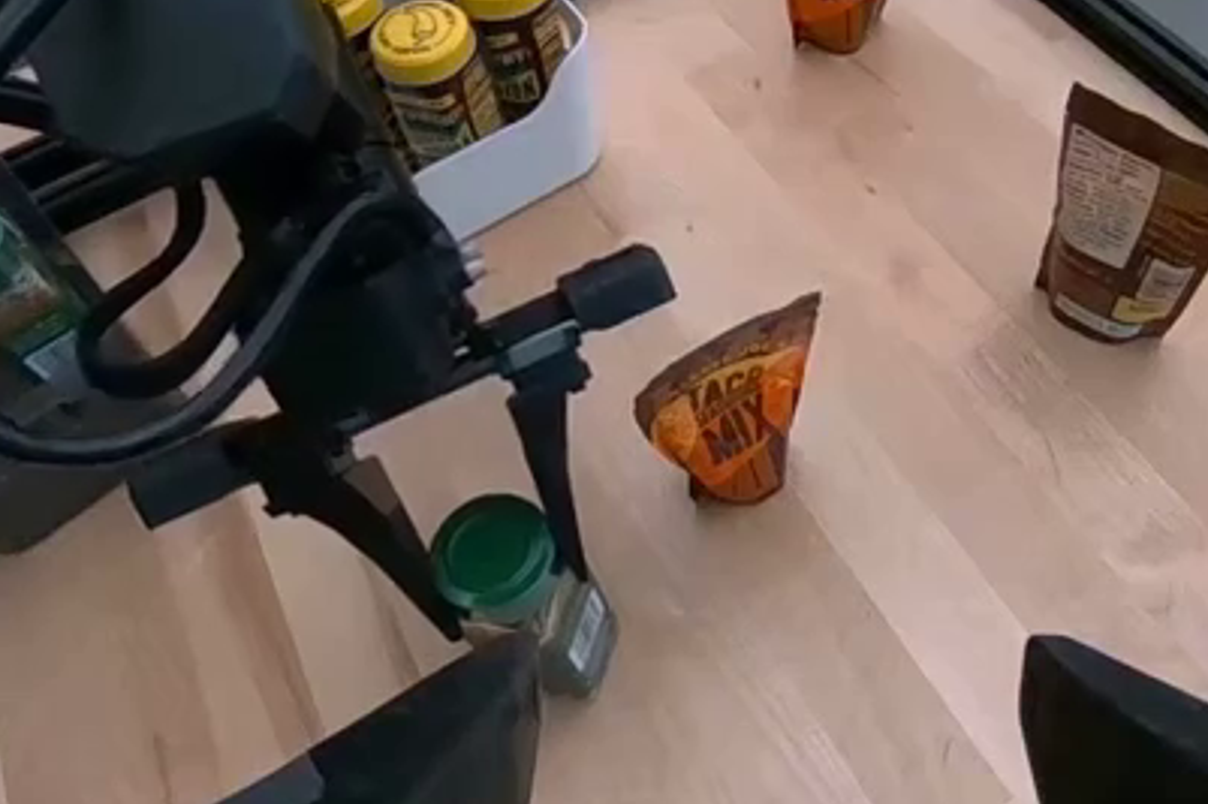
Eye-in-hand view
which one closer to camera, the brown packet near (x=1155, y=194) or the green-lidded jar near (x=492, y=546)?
green-lidded jar
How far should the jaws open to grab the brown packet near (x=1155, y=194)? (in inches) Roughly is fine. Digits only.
3
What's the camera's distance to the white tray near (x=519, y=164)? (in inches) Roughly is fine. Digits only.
21
